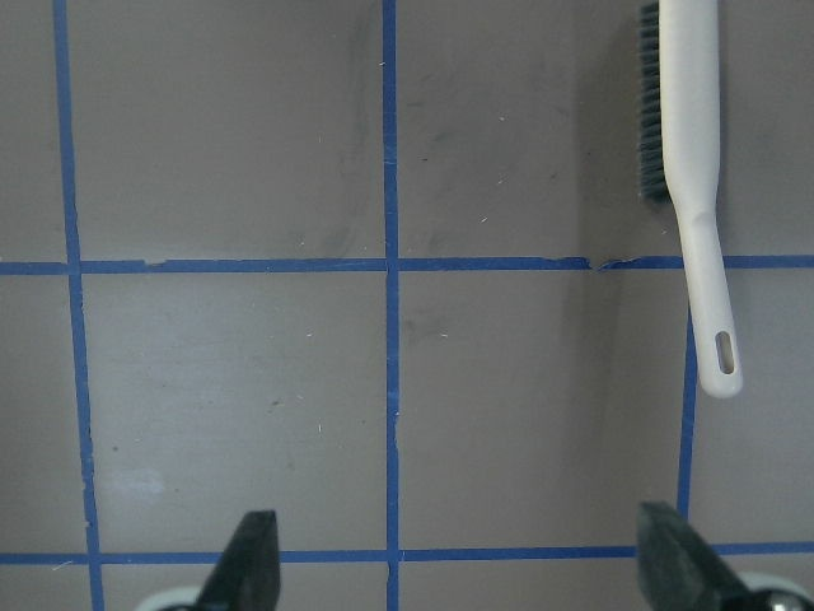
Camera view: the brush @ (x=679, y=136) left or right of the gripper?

Looks like right.

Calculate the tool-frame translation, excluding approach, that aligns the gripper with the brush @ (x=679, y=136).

Move 6.4 inches right and 5.7 inches up.

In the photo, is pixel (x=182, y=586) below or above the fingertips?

Pixel (x=182, y=586) appears below the fingertips in the photo.

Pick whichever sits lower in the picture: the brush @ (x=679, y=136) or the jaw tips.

In the picture, the jaw tips appear lower than the brush @ (x=679, y=136).

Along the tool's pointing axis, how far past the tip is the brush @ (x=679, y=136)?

9.7 inches.

